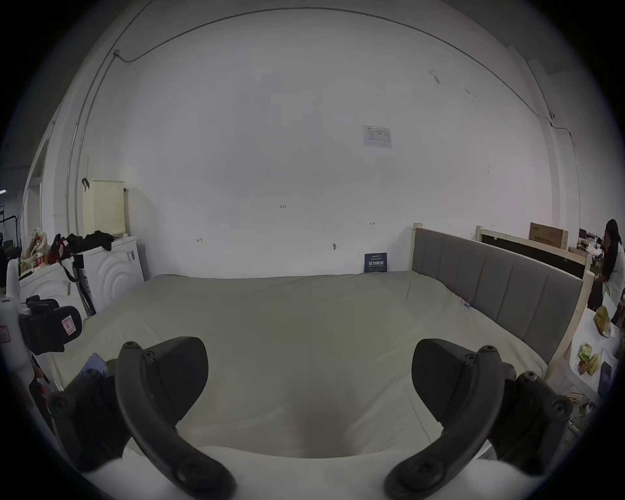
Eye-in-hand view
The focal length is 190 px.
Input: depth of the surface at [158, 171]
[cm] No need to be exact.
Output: 107
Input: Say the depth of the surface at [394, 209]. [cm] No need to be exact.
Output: 125
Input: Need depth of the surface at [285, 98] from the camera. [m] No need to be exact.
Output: 1.03
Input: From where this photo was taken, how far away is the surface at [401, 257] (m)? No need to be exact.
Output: 1.33
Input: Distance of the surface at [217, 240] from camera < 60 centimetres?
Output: no
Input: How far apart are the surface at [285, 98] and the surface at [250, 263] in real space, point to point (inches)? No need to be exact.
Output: 49
